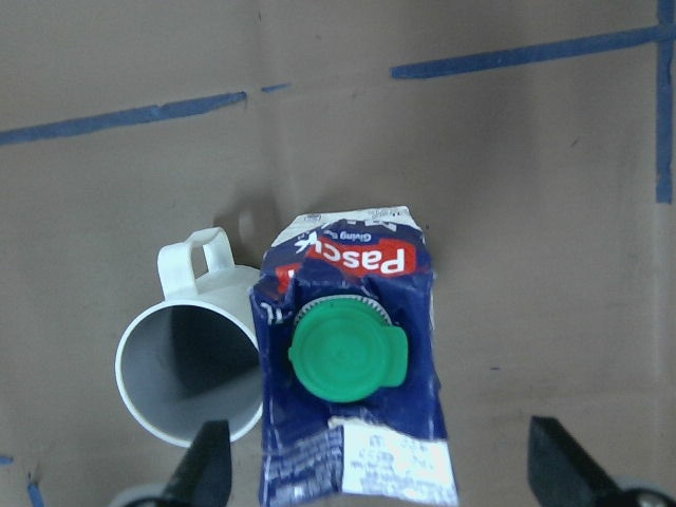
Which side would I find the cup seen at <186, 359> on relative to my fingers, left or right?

left

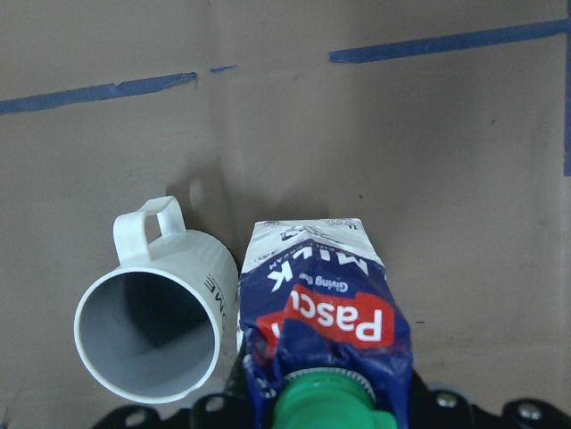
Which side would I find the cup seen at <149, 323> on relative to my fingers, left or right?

left

